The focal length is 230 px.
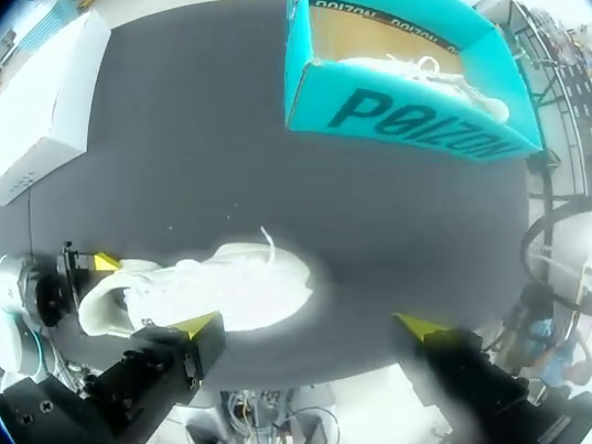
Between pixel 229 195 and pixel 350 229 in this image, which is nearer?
pixel 229 195

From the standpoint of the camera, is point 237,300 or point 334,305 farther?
point 334,305

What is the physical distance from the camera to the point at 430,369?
58 mm

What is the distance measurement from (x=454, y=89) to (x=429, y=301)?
351 mm

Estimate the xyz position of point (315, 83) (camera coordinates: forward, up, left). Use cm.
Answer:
(17.8, 12.2, -1.6)

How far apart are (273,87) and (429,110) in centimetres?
21.1

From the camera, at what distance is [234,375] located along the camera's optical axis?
29.9cm

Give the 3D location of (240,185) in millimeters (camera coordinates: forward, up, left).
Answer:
(293, 47, 71)

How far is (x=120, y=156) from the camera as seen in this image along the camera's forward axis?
264mm

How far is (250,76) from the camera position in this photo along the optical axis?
289mm

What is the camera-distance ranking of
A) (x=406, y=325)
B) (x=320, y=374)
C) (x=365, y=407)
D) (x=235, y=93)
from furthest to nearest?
(x=365, y=407) > (x=320, y=374) > (x=235, y=93) > (x=406, y=325)

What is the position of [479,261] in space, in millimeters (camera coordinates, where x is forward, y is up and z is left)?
(365, -78, -375)

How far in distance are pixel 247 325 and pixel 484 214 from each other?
0.479m

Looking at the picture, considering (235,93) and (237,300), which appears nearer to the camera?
(237,300)

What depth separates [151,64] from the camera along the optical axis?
262 millimetres

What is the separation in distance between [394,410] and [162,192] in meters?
2.017

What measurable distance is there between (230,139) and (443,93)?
259 millimetres

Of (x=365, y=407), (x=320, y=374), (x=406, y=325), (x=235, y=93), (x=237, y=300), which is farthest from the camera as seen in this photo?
(x=365, y=407)

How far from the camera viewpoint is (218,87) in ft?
0.930

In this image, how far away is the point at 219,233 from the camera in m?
0.292

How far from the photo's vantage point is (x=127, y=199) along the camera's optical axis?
0.269 metres

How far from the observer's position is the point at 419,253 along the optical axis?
0.338 metres

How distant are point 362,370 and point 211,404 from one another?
83.5 centimetres
